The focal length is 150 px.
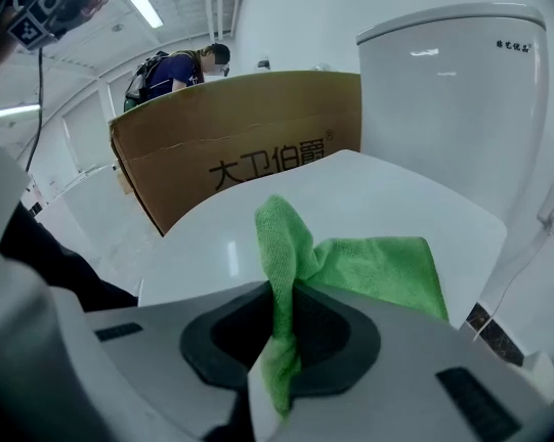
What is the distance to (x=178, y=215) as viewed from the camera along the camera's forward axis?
0.414 metres

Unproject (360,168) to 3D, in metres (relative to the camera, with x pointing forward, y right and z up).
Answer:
(0.258, 0.159, 0.099)

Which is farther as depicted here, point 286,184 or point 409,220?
point 286,184

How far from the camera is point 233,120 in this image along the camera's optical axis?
32.6 cm

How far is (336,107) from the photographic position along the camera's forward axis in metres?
0.364

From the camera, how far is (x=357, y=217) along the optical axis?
0.183 m

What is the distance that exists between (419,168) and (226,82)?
0.445 m

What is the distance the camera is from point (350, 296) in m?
0.077

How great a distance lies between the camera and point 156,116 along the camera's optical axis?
10.29 inches

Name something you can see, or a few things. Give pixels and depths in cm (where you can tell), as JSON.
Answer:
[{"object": "tank", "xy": [451, 84]}, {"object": "green cloth", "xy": [374, 268]}, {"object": "lid", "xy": [365, 195], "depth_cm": 20.4}]

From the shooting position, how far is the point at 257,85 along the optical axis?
28.7 cm

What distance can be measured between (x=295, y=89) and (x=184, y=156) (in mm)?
330

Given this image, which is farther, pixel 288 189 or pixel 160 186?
pixel 160 186

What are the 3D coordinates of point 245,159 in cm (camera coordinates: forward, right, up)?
(39.0, -8.7, 16.5)

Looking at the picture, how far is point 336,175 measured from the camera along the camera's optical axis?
26.8cm

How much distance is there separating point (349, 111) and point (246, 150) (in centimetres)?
34.1

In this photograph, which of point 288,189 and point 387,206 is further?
point 288,189

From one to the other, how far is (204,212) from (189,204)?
0.604 ft
